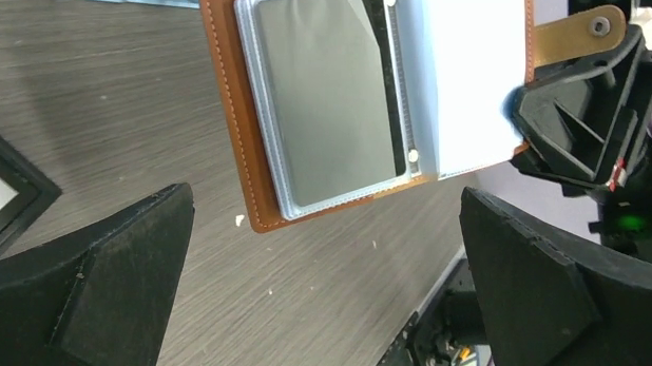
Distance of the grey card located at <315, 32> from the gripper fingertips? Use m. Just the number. 0.068
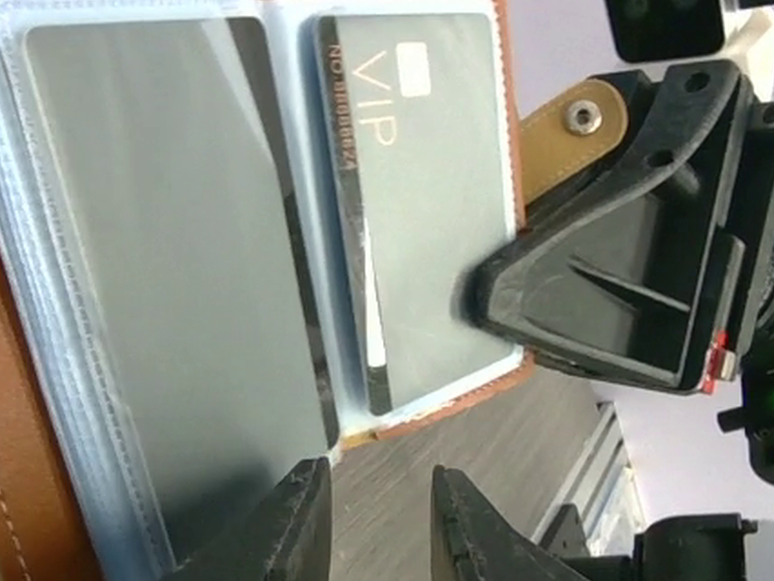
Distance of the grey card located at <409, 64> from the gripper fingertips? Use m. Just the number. 0.086
